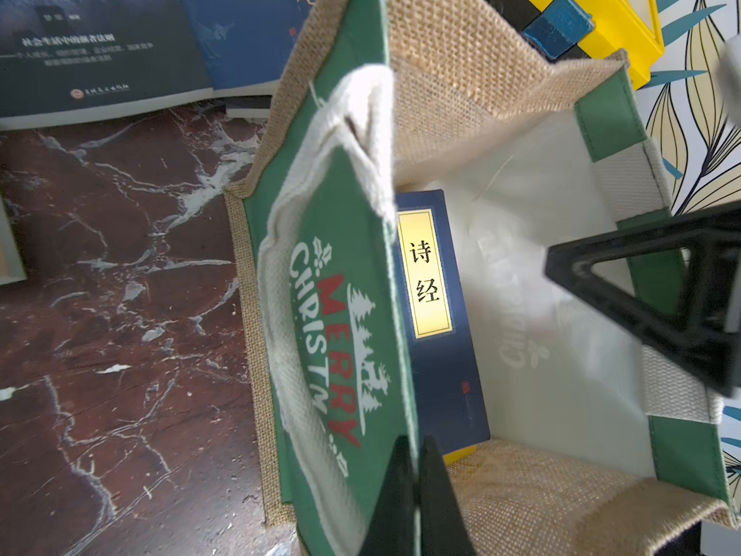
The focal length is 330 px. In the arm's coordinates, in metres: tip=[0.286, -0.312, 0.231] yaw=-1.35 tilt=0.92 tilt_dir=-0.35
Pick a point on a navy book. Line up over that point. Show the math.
Navy book: pixel (450, 396)
Where the gripper would land: (378, 434)
Offset right in the picture ≈ 0.110 m
Offset up in the picture ≈ -0.002 m
Picture right, in the arm's axes = (cos(yaw), sin(yaw)) = (cos(-1.35), sin(-1.35)) = (0.219, -0.976)
Picture up, in the arm's axes = (-sin(yaw), cos(yaw)) = (0.976, 0.219)
Move = offset right × picture right + offset up × picture up = 0.110 × (0.219, -0.976) + (-0.002) × (0.976, 0.219) = (0.022, -0.108) m
Target = tip + move = (0.286, -0.312) + (0.022, -0.108) = (0.308, -0.420) m
Distance to move = √(0.022² + (-0.108)²) = 0.110 m
Lined up before the move (within 0.02 m)? 0.110 ≥ 0.02, so no
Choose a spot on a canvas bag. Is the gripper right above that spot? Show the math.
Canvas bag: pixel (466, 97)
Where the gripper would land: (378, 434)
Offset right in the picture ≈ 0.032 m
Offset up in the picture ≈ 0.131 m
Picture right, in the arm's axes = (cos(yaw), sin(yaw)) = (cos(-1.35), sin(-1.35)) = (0.219, -0.976)
Picture up, in the arm's axes = (-sin(yaw), cos(yaw)) = (0.976, 0.219)
Move = offset right × picture right + offset up × picture up = 0.032 × (0.219, -0.976) + 0.131 × (0.976, 0.219) = (0.135, -0.003) m
Target = tip + move = (0.286, -0.312) + (0.135, -0.003) = (0.421, -0.315) m
Distance to move = √(0.135² + (-0.003)²) = 0.135 m
Lined up (within 0.02 m)? 0.135 ≥ 0.02, so no
